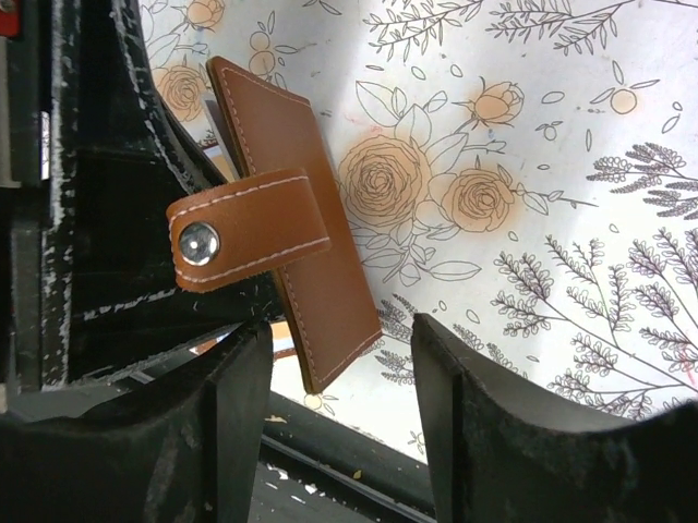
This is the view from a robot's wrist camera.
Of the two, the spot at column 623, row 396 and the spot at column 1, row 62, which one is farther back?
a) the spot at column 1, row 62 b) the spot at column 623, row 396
b
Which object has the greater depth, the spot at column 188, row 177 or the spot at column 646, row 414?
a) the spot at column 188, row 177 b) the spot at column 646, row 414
b
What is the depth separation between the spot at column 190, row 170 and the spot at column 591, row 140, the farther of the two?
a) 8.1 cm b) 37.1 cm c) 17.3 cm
a
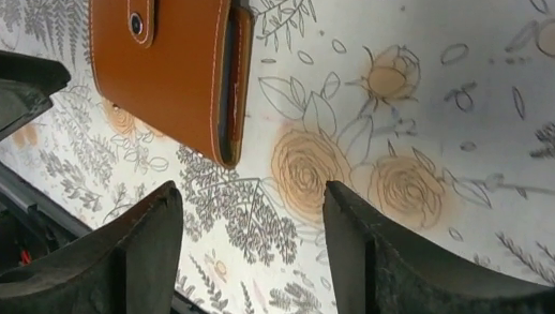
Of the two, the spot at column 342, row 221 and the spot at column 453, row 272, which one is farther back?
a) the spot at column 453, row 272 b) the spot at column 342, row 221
b
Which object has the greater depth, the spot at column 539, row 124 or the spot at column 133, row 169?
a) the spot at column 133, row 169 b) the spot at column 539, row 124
a
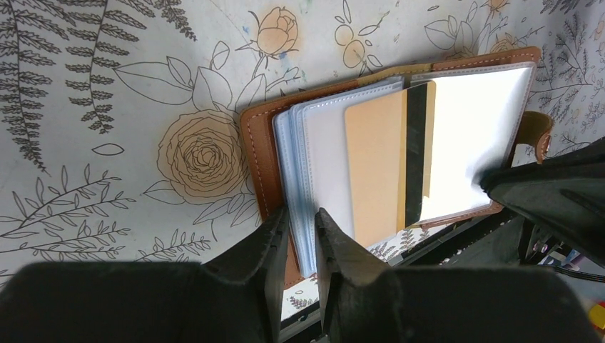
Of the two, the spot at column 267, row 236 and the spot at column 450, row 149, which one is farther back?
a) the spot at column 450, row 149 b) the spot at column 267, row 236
a
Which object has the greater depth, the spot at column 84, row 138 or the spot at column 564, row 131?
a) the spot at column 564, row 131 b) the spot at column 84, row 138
a
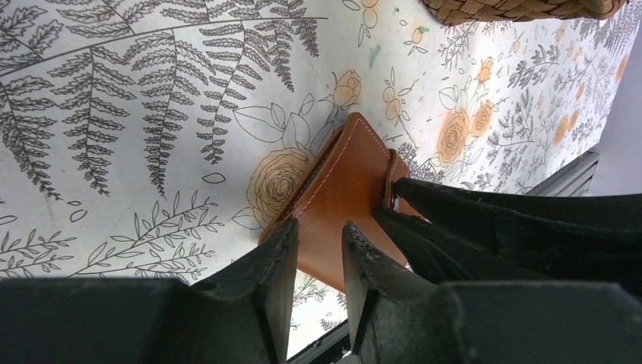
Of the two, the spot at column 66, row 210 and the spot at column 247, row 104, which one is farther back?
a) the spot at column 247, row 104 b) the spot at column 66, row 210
a
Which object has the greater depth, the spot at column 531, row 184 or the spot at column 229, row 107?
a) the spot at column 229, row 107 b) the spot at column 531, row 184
b
